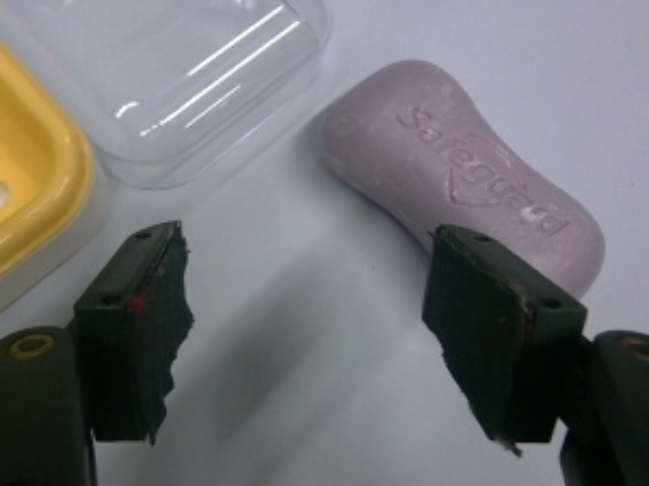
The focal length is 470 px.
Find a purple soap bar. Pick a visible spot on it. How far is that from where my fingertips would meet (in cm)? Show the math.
Where the fingertips would meet: at (304, 275), depth ≈ 11.4 cm
Purple soap bar: at (414, 147), depth ≈ 13.6 cm
Ahead = object depth - fingertip depth = 13.6 - 11.4 = 2.2 cm
Right of the fingertips ≈ 3.4 cm
Down from the fingertips ≈ -3.6 cm
Straight-line distance = √(ahead² + right² + down²) = √(2.2² + 3.4² + (-3.6)²) = 5.4 cm
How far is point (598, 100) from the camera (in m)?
0.182
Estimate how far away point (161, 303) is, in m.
0.084
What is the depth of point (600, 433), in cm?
6.2
